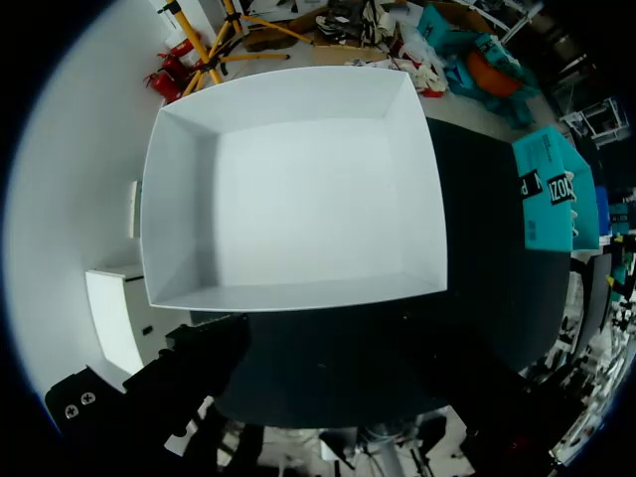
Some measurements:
What's the depth to the white box at (178, 199)?
[A] 8.9 centimeters
[B] 5.0 centimeters
[C] 16.0 centimeters
[D] 28.6 centimeters
[D]
What distance is the surface at (187, 129) from the camera at?
[A] 48.9 centimeters
[B] 28.5 centimeters
[C] 9.7 centimeters
[D] 16.6 centimeters
[B]
What depth does the camera see the surface at (403, 388) at?
[A] 15.9 centimeters
[B] 34.9 centimeters
[B]
